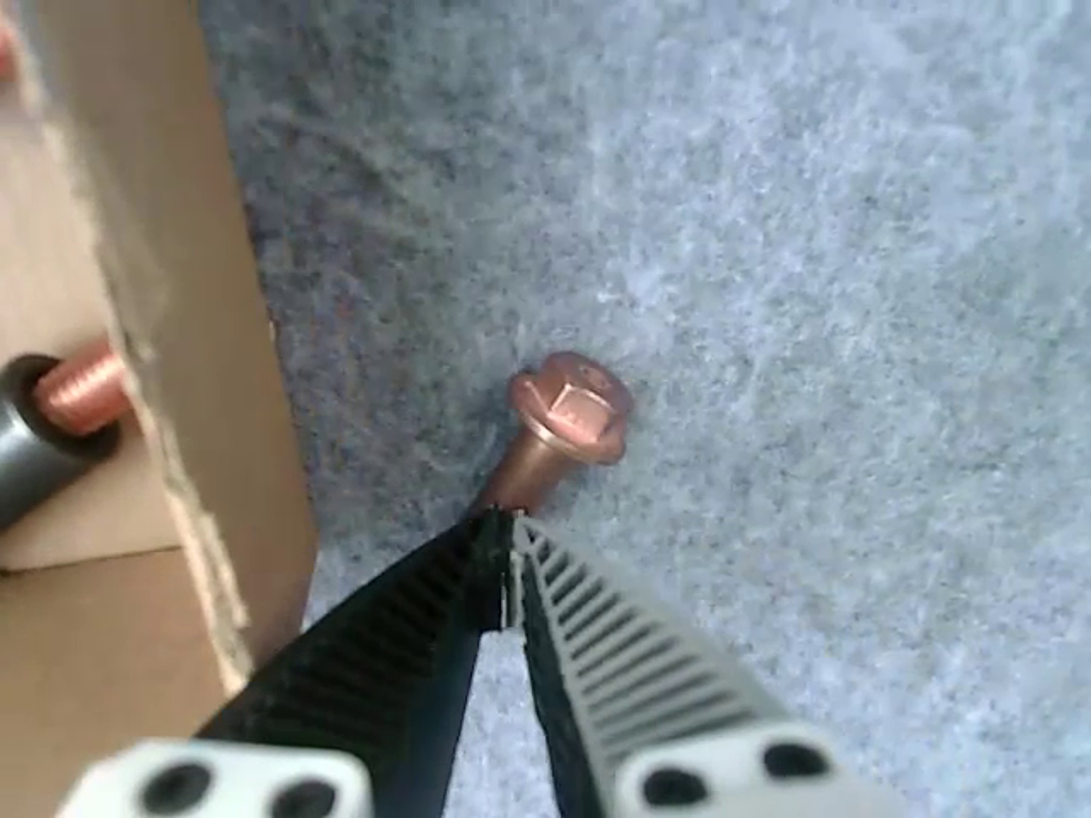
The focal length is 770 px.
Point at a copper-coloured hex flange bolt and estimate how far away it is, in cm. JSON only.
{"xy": [573, 408], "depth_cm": 11.2}
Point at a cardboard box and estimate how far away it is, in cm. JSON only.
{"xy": [157, 578], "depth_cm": 11.8}
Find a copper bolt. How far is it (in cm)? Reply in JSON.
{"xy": [80, 396], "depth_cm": 10.2}
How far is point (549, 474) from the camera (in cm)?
11.8
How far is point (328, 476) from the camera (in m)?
0.118
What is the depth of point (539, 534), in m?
0.115
